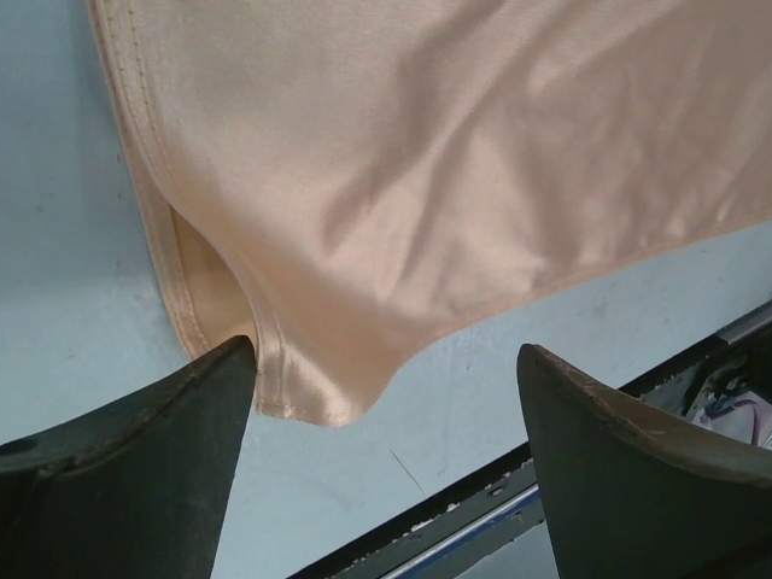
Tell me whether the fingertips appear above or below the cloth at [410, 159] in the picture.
below
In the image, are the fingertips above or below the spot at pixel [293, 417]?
above
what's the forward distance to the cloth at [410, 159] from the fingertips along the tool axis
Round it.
about 7 centimetres
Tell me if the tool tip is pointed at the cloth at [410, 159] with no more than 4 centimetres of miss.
yes
